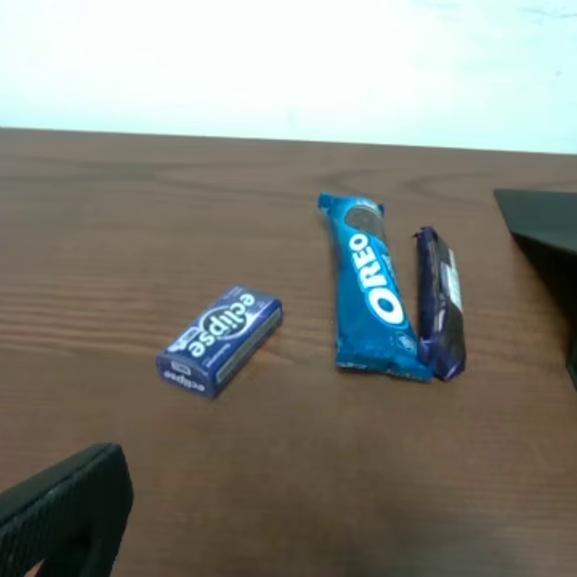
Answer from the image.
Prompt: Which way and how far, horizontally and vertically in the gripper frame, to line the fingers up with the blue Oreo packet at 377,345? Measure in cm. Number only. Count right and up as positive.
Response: 0.7, -8.9

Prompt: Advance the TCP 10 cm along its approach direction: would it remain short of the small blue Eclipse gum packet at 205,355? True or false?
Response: True

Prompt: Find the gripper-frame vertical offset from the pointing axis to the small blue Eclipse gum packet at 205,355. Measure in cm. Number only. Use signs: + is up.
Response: -9.1

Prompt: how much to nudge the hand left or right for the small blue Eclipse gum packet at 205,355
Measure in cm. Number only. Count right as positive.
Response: -9.0

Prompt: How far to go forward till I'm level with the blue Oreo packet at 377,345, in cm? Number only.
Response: 18.5

